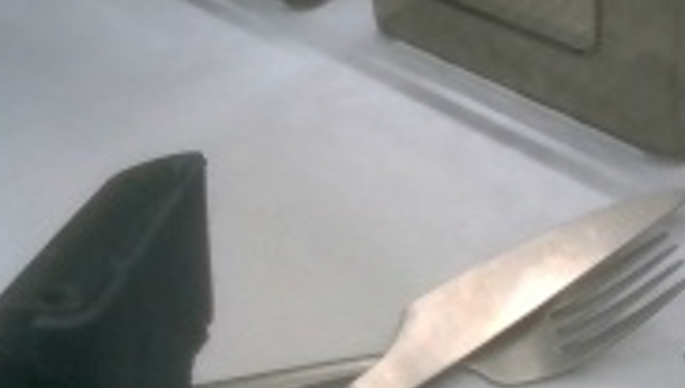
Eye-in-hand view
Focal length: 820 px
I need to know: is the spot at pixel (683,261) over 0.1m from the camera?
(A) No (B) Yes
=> (B) Yes
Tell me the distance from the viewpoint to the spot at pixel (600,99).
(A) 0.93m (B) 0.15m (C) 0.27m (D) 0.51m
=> (C) 0.27m
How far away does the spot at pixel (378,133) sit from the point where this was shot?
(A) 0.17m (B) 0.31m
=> (B) 0.31m
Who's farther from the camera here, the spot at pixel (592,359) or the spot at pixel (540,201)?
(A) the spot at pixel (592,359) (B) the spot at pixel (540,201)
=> (B) the spot at pixel (540,201)
